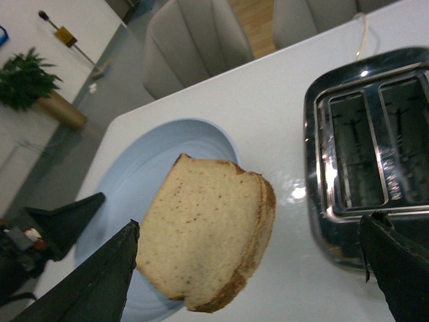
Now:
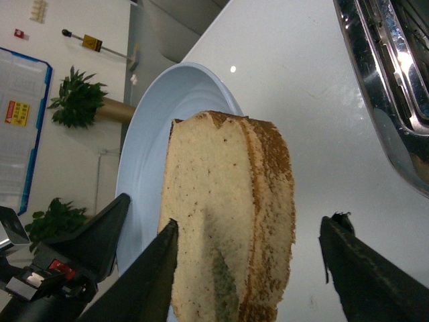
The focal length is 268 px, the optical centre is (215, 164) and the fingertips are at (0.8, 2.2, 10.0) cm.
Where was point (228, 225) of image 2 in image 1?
[230, 229]
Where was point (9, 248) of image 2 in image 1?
out of view
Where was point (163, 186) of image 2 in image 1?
[155, 197]
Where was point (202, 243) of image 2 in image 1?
[200, 240]
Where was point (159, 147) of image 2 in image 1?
[149, 167]
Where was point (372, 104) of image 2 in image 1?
[310, 193]
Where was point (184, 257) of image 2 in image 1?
[173, 249]
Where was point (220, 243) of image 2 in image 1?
[220, 239]
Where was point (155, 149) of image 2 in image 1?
[145, 168]
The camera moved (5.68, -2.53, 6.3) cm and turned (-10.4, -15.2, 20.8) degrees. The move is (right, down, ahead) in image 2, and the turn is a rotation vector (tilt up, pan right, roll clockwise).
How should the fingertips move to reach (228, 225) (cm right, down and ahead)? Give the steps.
Match in image 1: (230, 229)
Lens distortion: small
With the camera's turn undone = (230, 229) rotated by (10.4, 15.2, -20.8) degrees = (316, 159)
Disparity in x = 316 - 228 = 88 px
Pixels from centre = 316 - 215 = 101 px
Depth = (focal length * move right - pixels from centre * move ahead) / disparity = (268 * 5.68 - 101 * 6.3) / 88 = (1522.24 - 636.3) / 88 = 885.94 / 88 = 10.1 cm
Right of the camera = (x - centre x) * depth / focal length = (228 - 215) * 10.1 / 268 = 0.5 cm
Down from the camera = (y - centre y) * depth / focal length = (225 - 164) * 10.1 / 268 = 2.3 cm
Offset = (right, down, depth) - fingertips = (0.5, 2.3, 10.1) - (0.8, 2.2, 10.0) = (-0.3, 0.1, 0.1) cm
Would closing now pinch that exact spot? yes
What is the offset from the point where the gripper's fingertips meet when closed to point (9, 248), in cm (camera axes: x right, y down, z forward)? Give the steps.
Match in image 1: out of view, so can't triangulate
Depth by eye: about 22.6 cm
Right of the camera: about -17.6 cm
Down from the camera: about 7.2 cm
Offset = (right, down, depth) - fingertips = (-17.6, 7.2, 22.6) - (0.8, 2.2, 10.0) = (-18.4, 5.0, 12.6) cm
Would closing now pinch that exact spot? no
